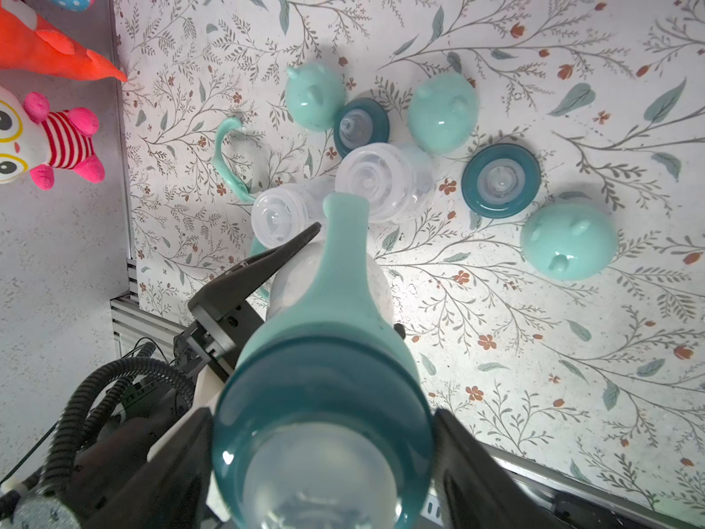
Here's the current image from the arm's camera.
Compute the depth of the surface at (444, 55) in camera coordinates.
Roughly 31.2 centimetres.

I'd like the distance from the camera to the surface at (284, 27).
Roughly 36.2 centimetres.

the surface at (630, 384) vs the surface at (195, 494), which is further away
The surface at (630, 384).

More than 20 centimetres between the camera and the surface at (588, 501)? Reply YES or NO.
YES.

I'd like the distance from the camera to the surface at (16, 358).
Roughly 47.7 centimetres.

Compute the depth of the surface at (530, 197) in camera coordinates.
Roughly 30.0 centimetres.

